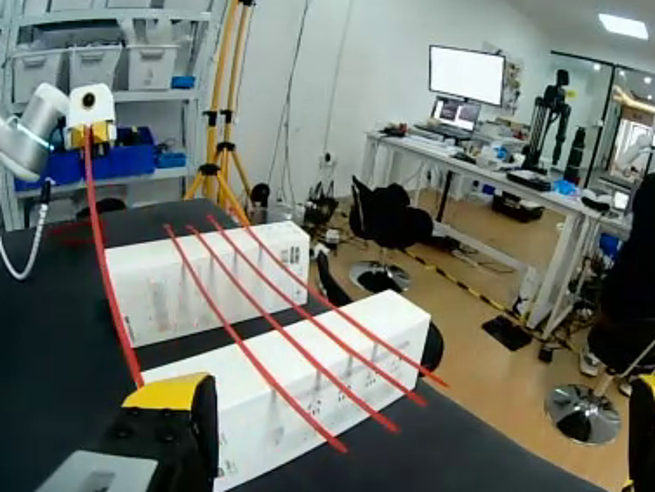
[request] Can you see the red tape? (yes/no)
[reply] yes
